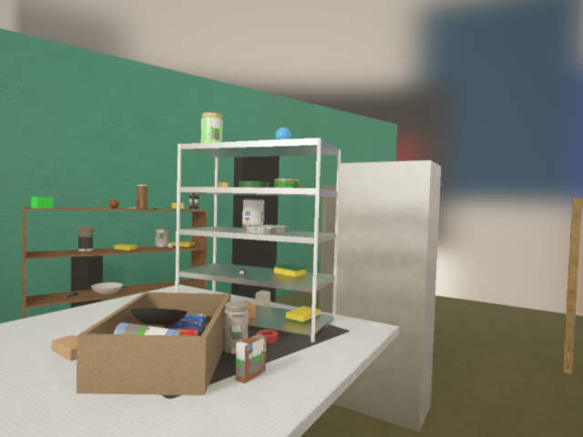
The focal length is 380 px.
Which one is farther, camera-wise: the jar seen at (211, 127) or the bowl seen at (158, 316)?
The jar.
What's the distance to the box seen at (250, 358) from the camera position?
Roughly 84cm.
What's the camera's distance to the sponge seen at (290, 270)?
Roughly 125cm.
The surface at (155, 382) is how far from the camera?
Roughly 77cm.
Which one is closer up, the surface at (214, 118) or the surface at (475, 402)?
The surface at (214, 118).
